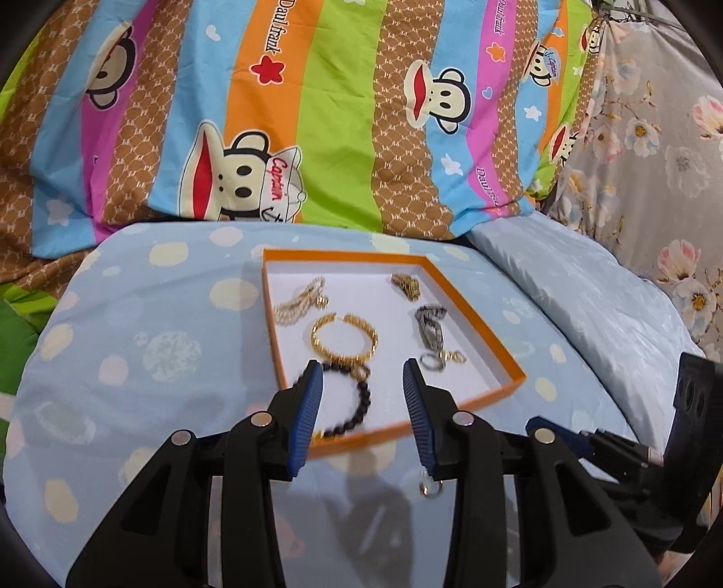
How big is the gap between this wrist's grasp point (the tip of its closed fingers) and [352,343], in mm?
115

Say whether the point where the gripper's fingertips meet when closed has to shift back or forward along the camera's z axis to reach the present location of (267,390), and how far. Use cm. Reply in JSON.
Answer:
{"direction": "forward", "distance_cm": 5.5}

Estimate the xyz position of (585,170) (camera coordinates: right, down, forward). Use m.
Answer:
(0.959, -0.524, 0.809)

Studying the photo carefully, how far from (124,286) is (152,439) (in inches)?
6.76

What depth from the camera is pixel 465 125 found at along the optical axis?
571mm

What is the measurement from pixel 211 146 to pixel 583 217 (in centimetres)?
132.4

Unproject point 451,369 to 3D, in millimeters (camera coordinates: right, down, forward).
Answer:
(86, 72, 249)

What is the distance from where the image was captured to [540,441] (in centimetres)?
6.1

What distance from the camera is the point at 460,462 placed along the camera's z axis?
0.063m

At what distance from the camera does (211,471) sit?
0.062 metres

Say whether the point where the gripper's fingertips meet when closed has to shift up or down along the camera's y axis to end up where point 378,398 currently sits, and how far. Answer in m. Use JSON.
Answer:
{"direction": "down", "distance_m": 0.047}

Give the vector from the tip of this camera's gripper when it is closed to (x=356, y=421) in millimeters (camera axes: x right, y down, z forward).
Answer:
(-3, 54, 50)

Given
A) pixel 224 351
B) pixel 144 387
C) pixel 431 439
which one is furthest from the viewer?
pixel 224 351

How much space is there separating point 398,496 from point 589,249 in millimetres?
1028

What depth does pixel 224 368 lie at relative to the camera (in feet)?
0.618

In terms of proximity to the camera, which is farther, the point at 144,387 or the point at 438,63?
the point at 438,63

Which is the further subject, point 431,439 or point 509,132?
point 509,132

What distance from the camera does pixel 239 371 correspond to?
0.625 feet

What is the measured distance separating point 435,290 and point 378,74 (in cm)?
46.9

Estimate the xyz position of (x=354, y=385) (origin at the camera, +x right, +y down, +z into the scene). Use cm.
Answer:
(-0.5, 7.2, 20.9)

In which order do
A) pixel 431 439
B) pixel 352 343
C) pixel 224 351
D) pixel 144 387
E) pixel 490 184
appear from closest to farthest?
pixel 431 439 < pixel 144 387 < pixel 224 351 < pixel 352 343 < pixel 490 184

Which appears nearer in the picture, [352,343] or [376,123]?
[352,343]

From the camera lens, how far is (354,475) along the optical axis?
152mm

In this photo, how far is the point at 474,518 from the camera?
40 mm

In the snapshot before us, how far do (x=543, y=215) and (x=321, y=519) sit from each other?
1.081 metres

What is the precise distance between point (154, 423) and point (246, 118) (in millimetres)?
439

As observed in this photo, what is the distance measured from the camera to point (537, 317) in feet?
1.217
